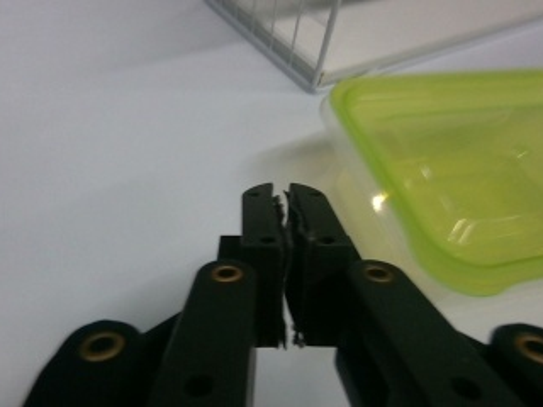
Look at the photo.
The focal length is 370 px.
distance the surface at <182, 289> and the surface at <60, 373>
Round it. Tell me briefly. 0.10 m
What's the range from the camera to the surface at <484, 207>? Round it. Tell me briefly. Looks like 0.20 m.
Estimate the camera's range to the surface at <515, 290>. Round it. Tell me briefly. Looks like 0.17 m.
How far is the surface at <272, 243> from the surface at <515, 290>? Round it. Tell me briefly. They're about 0.14 m apart.
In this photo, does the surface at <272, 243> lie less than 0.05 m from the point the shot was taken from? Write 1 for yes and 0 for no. 0
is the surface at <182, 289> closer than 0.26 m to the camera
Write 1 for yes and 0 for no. 1
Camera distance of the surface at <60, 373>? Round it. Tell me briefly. The camera is 0.05 m from the surface at <60, 373>.
